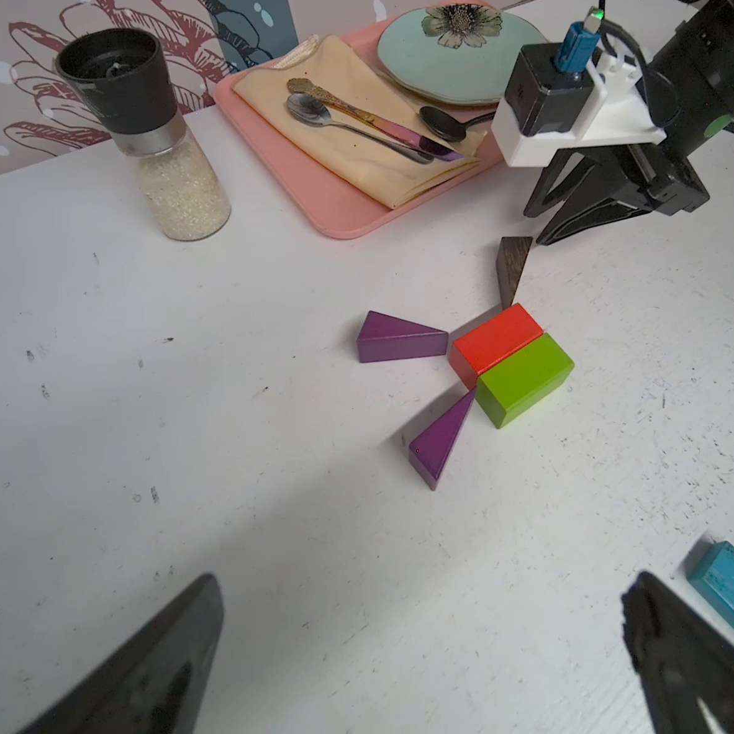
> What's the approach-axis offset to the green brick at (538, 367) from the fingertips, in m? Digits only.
0.183
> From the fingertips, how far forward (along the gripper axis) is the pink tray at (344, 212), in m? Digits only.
0.330
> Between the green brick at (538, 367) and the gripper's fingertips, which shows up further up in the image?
the green brick at (538, 367)
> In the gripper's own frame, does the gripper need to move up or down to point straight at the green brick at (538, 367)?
down
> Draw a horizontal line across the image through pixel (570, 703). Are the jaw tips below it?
no
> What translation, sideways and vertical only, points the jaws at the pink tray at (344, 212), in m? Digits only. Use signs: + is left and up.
0.070, 0.023
